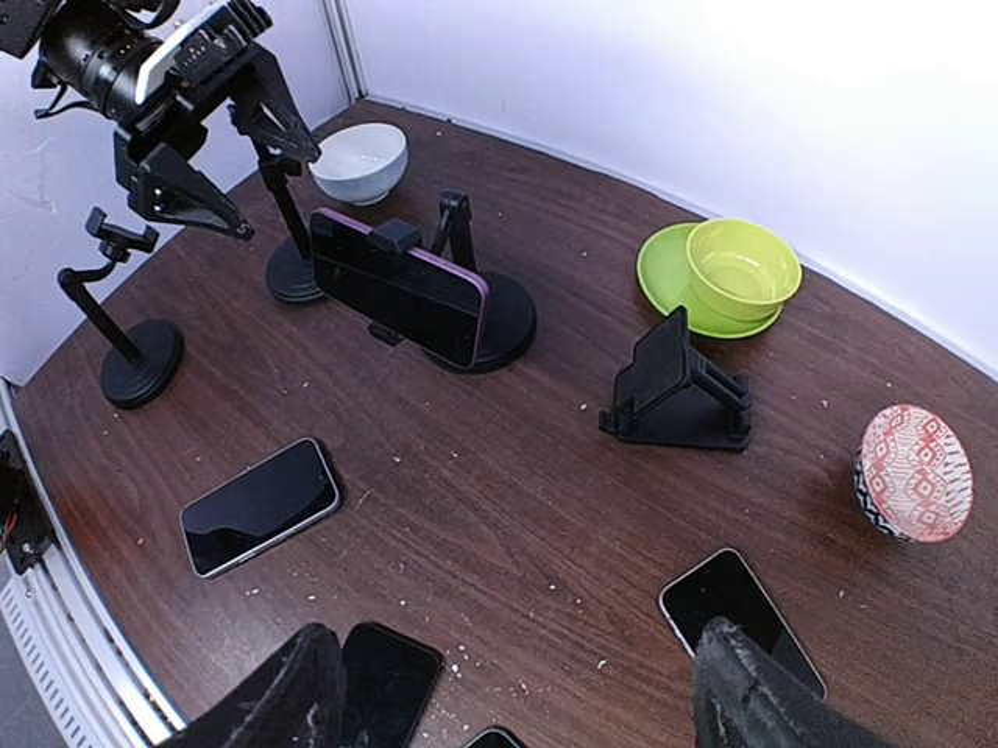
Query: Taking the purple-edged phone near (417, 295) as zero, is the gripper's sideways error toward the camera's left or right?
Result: Right
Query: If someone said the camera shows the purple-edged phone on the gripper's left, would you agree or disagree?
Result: Agree
